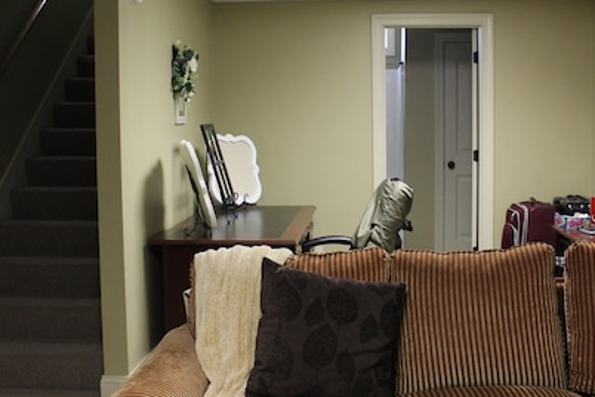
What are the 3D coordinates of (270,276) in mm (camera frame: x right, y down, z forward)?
(-91, 262, 2540)

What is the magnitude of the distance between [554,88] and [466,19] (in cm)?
82

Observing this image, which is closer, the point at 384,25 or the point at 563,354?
the point at 563,354

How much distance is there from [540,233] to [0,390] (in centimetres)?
346

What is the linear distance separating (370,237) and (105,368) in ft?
4.85

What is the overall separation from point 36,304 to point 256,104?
220cm

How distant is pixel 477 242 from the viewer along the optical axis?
558 cm

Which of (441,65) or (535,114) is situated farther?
(441,65)

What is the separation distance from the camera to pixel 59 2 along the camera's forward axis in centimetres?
553

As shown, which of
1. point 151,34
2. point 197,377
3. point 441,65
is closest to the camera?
point 197,377

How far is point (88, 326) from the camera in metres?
4.08

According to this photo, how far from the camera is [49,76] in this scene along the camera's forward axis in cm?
541

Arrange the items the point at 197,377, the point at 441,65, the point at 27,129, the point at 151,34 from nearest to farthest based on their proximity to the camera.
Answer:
1. the point at 197,377
2. the point at 151,34
3. the point at 27,129
4. the point at 441,65

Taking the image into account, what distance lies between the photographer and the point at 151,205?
4054mm

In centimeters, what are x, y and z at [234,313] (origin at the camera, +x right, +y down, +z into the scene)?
(-22, 39, 260)

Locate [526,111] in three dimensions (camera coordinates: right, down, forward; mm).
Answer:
(1679, -635, 5397)

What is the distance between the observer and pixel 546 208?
5.08 m

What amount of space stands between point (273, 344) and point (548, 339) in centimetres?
94

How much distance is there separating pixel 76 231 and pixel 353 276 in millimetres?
2400

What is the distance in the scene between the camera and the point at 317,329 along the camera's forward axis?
7.89 feet

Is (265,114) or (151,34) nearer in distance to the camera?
(151,34)

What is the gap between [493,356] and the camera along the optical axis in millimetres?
2511

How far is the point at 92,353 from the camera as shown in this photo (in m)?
3.85
